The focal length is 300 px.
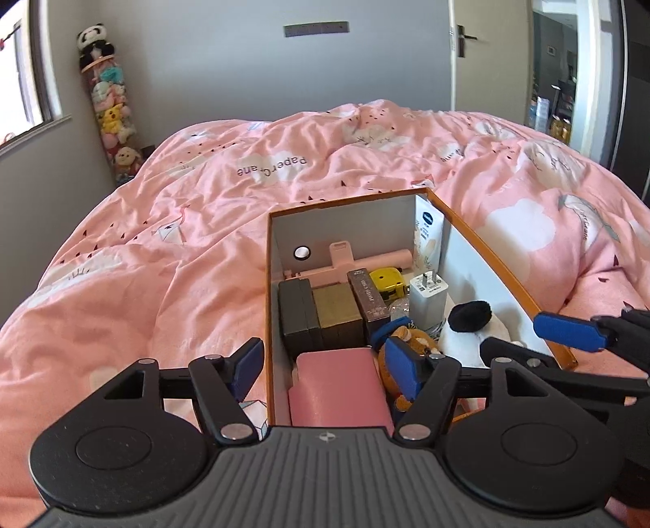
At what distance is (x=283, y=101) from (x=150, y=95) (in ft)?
3.259

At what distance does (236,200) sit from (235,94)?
5.477 feet

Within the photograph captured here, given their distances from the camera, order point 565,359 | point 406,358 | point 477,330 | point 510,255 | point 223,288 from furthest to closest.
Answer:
point 223,288
point 510,255
point 477,330
point 565,359
point 406,358

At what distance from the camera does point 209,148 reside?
93.7 centimetres

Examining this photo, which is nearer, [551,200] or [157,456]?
[157,456]

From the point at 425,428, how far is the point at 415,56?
232.4 centimetres

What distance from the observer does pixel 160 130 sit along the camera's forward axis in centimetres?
181.4

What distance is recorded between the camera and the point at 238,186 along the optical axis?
0.623 m

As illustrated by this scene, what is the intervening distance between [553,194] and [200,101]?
2150mm

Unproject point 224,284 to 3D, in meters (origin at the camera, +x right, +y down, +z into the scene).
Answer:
(-0.135, 0.016, 0.388)

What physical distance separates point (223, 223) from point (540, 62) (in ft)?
16.400

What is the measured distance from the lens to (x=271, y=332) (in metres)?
0.233

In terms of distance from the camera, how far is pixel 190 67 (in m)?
1.574

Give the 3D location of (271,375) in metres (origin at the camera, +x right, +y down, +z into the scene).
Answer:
(-0.038, 0.071, 0.199)

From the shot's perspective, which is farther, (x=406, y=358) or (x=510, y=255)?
(x=510, y=255)

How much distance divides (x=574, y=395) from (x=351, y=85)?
219.2cm

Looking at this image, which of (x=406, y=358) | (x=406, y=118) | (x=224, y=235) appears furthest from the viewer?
(x=406, y=118)

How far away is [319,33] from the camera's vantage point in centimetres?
156.8

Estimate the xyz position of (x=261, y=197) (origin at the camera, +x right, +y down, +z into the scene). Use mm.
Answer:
(-133, -154, 603)

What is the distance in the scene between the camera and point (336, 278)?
1.278ft

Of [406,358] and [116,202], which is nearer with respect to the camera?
[406,358]

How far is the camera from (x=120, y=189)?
659mm

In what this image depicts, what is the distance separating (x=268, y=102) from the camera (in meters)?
1.833
